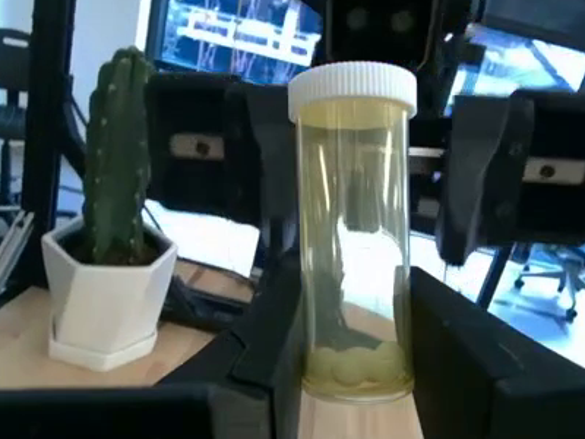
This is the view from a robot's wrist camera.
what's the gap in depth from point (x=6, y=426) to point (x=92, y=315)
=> 48.6 centimetres
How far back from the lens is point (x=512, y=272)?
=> 352.7 centimetres
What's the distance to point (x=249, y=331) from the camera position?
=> 7.5 centimetres
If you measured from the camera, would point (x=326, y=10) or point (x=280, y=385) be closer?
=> point (x=280, y=385)
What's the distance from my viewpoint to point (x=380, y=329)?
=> 8.9 centimetres
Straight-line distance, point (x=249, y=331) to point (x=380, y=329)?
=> 2.8 centimetres
